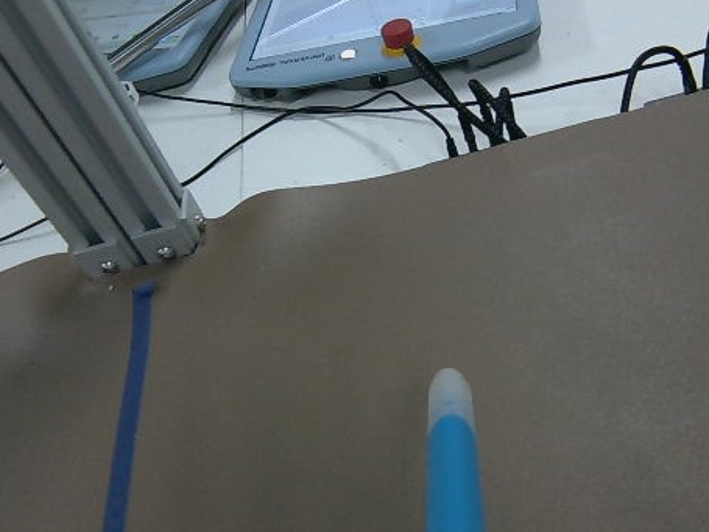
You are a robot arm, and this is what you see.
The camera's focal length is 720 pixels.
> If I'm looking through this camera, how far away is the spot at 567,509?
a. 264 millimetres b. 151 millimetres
a
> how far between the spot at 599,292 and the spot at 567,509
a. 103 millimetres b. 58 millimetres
a
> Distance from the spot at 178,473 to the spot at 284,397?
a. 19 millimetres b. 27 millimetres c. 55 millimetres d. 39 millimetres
c
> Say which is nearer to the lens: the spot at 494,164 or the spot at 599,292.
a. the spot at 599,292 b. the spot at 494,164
a
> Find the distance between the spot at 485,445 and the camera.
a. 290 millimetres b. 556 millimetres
a
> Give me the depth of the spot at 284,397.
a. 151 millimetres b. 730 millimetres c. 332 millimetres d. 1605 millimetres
c
